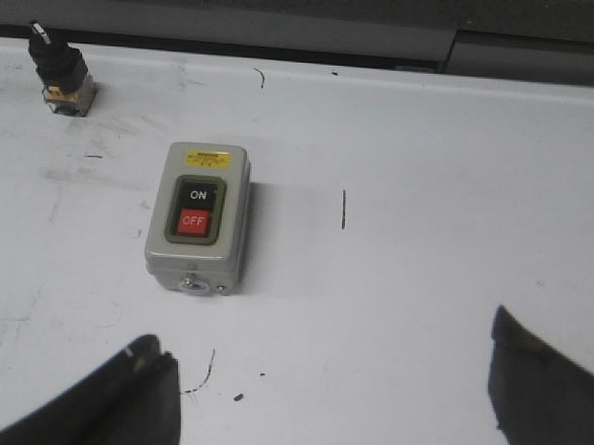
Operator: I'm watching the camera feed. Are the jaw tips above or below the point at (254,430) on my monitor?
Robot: above
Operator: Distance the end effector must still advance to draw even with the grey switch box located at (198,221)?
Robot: 203 mm
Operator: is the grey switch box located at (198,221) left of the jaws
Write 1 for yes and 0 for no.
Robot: 1
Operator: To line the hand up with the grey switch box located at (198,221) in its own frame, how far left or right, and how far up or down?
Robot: left 83 mm; down 36 mm
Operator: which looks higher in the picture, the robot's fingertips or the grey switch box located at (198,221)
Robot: the grey switch box located at (198,221)
